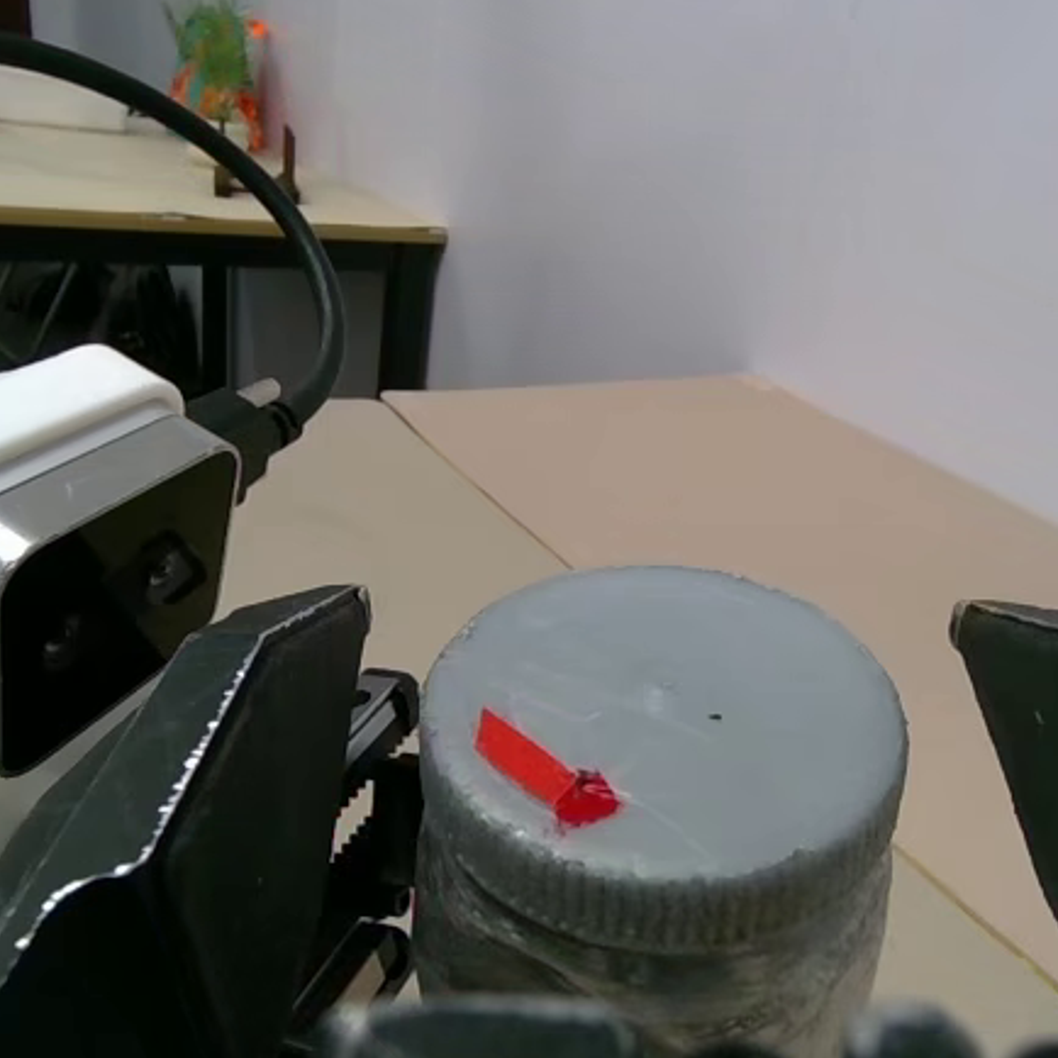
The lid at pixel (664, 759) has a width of 4.4 cm.
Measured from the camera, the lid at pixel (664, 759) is 7.8 cm away.
